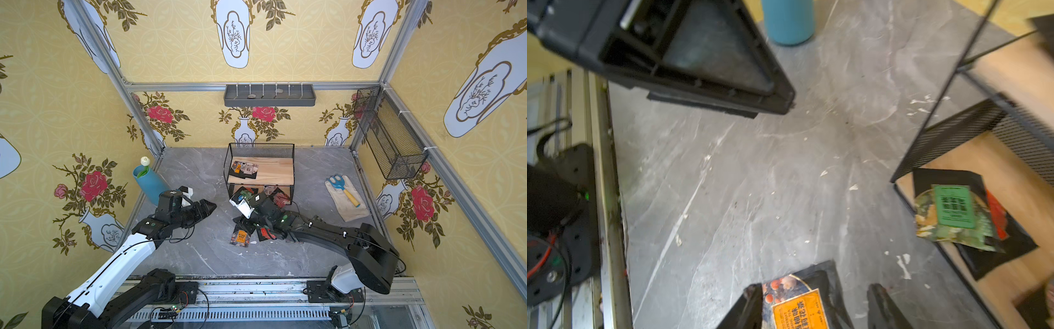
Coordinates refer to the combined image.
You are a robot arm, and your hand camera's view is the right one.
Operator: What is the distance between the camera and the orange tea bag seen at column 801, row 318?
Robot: It's roughly 20.8 centimetres from the lens.
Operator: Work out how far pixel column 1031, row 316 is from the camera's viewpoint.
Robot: It's 16.7 centimetres away.
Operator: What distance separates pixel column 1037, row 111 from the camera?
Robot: Approximately 10.2 centimetres.
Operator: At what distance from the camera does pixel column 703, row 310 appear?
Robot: It's 22.7 centimetres away.
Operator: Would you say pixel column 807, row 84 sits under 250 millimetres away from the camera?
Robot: No
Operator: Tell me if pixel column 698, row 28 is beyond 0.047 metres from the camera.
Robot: Yes
